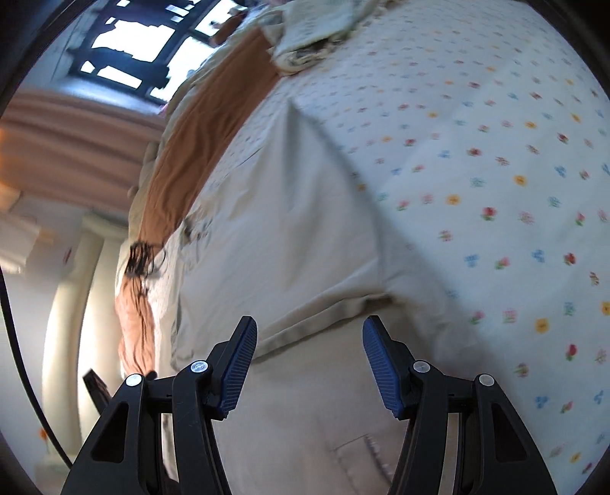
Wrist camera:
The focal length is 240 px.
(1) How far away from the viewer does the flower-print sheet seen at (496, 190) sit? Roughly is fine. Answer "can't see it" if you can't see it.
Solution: Around 97 mm.
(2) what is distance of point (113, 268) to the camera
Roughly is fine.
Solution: Around 1233 mm.
